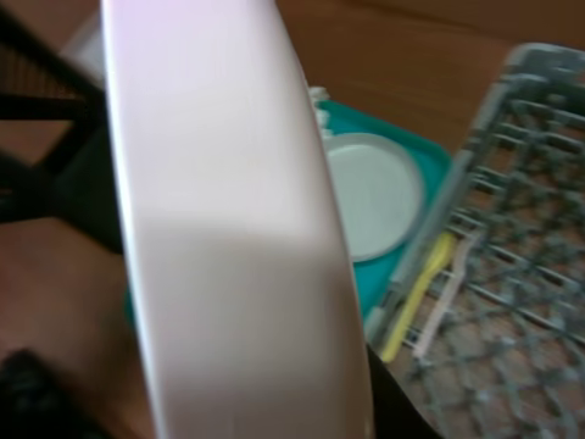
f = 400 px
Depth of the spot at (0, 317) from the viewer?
Approx. 0.621 m

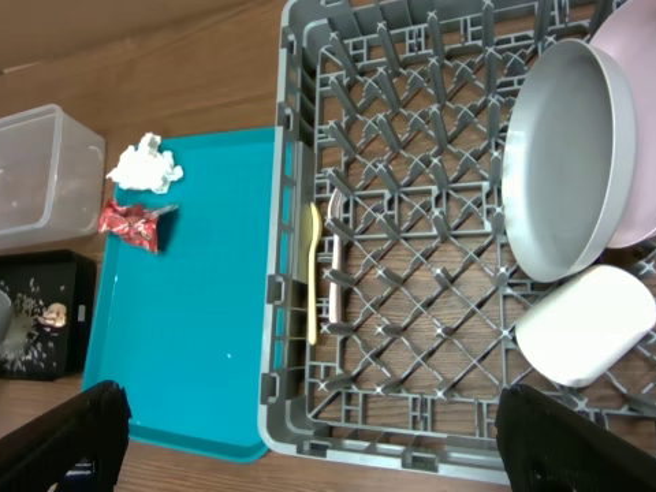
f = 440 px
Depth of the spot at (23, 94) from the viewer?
Approx. 0.812 m

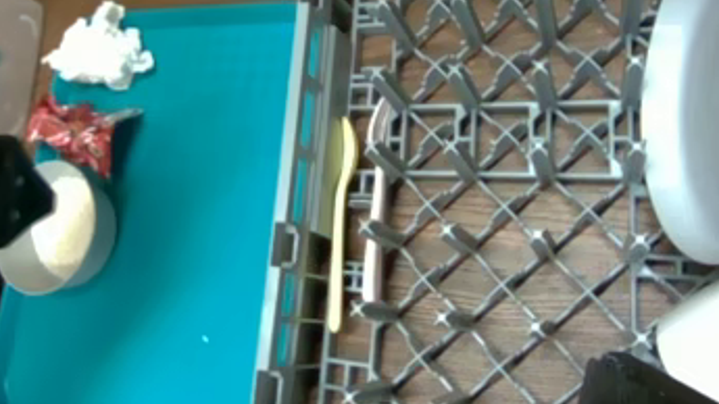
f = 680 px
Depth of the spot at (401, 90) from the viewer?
Approx. 0.514 m

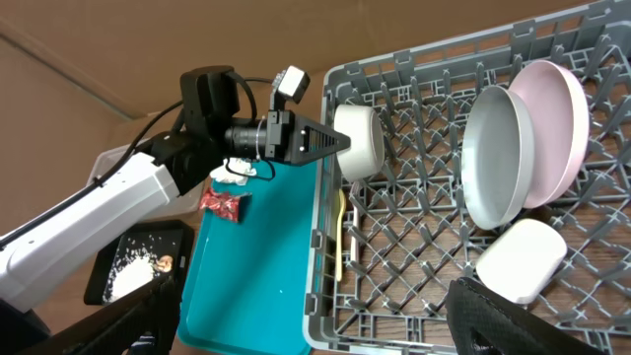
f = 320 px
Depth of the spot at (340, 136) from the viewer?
Approx. 0.427 m

